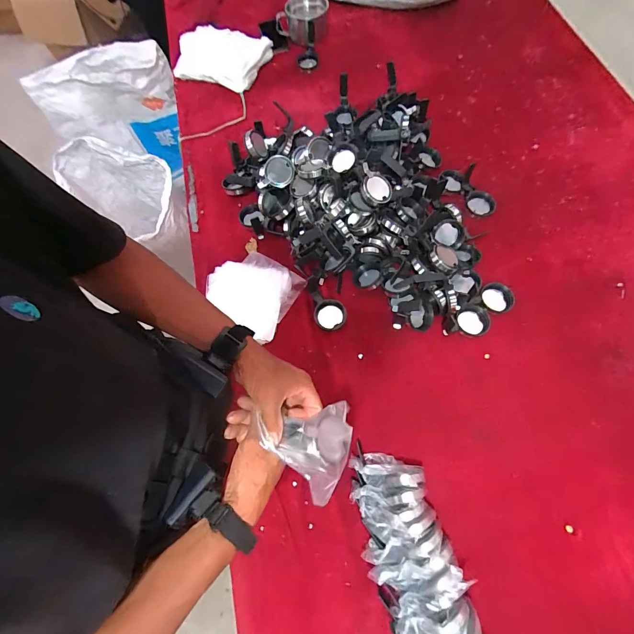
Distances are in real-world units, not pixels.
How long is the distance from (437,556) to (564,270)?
0.69m

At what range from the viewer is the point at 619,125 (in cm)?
100.8

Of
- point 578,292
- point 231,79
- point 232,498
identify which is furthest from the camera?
point 231,79

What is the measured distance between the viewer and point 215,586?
4.157 feet

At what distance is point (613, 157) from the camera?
38.11 inches

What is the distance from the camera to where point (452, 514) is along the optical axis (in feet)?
2.14

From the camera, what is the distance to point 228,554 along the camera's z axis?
0.38 meters

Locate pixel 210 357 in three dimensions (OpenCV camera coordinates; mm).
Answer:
(-140, 54, 462)

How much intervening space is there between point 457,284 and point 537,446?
1.235 feet

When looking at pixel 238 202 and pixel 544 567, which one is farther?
pixel 238 202

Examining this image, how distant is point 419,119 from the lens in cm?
96.6

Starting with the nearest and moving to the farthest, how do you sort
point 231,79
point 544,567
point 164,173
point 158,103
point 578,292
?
point 544,567, point 578,292, point 164,173, point 231,79, point 158,103

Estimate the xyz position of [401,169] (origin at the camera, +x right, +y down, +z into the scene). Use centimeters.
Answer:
(20.1, -35.2, 83.8)

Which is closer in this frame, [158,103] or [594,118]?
[594,118]

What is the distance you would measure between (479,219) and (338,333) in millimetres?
472

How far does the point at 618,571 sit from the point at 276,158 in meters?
1.04

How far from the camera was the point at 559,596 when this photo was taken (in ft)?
1.96

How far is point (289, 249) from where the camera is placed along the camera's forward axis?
2.853ft

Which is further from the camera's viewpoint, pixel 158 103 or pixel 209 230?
pixel 158 103

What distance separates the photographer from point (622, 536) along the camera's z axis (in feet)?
2.02

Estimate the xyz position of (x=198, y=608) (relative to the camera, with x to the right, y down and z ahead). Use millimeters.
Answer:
(-423, 1037, 1244)

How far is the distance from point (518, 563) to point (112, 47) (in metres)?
1.98

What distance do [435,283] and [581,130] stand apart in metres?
0.74
